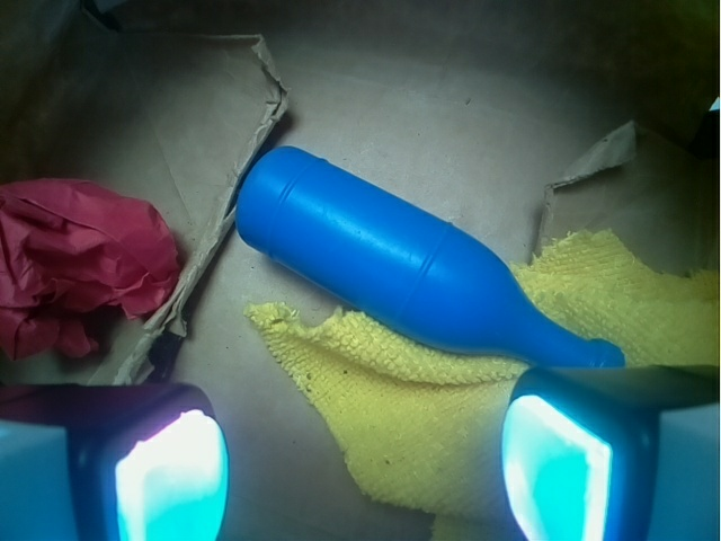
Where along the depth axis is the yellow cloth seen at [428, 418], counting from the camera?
11.0 cm
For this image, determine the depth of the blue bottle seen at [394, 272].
10.1 cm
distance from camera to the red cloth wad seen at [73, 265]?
10.0 cm
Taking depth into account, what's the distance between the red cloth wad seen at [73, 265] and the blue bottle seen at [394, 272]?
8.9 cm
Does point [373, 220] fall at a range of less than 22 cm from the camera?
yes
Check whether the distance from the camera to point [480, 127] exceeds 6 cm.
yes
